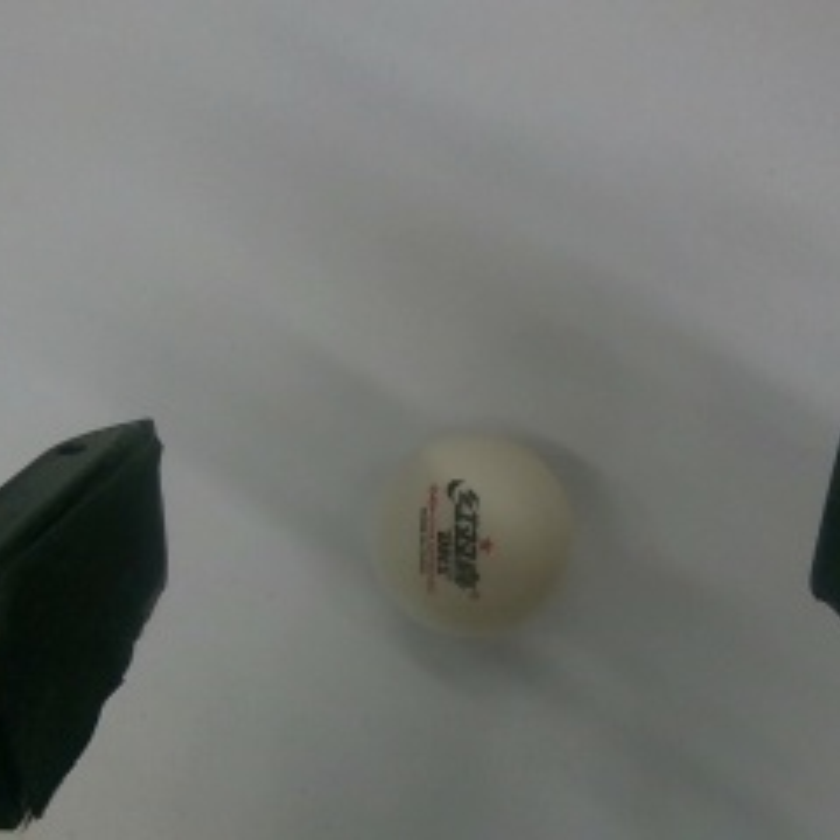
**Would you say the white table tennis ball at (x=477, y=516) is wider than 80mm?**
no

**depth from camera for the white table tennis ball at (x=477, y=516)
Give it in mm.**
134mm

